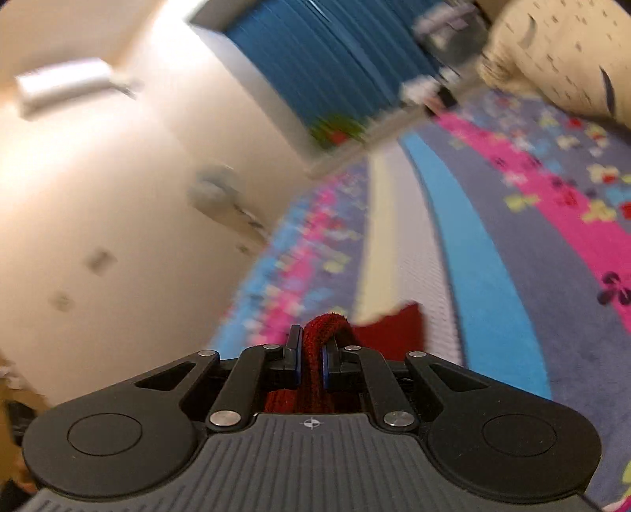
- lens-to-spot at (x=271, y=260) distance (meters): 1.30
- distant one of the spot at (x=420, y=85), the spot at (x=279, y=121): spot at (x=279, y=121)
- real distance the spot at (x=271, y=260) to the spot at (x=279, y=121) (meters): 1.52
- estimated depth of the spot at (x=228, y=301) (meters): 2.18
- the spot at (x=183, y=268)–the spot at (x=420, y=85) distance (meters): 2.19
